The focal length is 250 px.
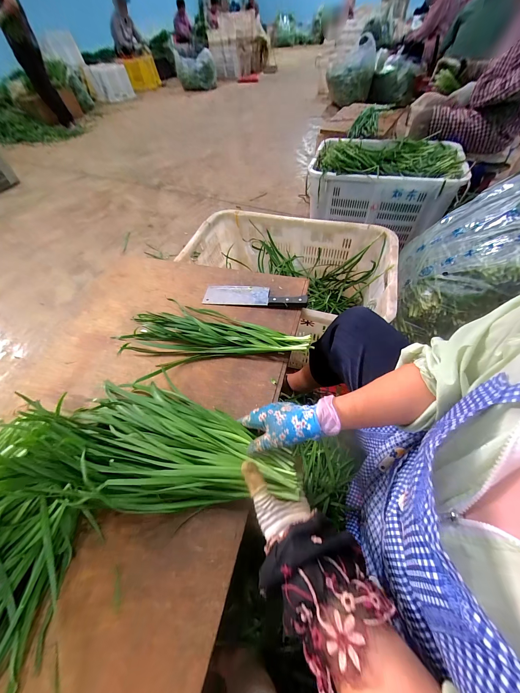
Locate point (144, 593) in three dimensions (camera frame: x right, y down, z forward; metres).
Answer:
(-0.151, 0.325, 0.331)

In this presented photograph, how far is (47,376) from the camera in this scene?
0.54 meters

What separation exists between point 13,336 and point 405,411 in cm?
147.0

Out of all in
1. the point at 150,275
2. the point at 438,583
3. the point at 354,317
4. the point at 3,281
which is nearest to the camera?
the point at 438,583

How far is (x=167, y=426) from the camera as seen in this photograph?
16.73 inches

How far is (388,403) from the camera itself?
344mm

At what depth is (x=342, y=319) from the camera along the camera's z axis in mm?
518

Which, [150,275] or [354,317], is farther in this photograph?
[150,275]

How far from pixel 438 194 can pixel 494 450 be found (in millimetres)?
1198

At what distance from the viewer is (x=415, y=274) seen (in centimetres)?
81.5

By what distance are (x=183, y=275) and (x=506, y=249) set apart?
33.61 inches

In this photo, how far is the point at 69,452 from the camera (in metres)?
0.38

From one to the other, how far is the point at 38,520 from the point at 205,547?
0.23m

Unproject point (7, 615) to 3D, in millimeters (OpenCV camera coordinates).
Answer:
(-317, 338, 316)

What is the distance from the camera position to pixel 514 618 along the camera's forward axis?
14.3cm

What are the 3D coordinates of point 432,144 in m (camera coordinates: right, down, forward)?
(0.804, -0.944, 1.173)

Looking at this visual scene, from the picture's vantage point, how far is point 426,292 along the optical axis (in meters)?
0.77

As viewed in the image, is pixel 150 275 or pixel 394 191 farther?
pixel 394 191

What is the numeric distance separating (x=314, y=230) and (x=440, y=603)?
0.93 m

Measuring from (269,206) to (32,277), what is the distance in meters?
1.32

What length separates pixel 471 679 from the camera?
0.15 meters

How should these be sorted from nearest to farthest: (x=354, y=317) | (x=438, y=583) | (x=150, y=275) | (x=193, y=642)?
(x=438, y=583) < (x=193, y=642) < (x=354, y=317) < (x=150, y=275)

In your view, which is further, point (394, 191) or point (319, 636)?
point (394, 191)
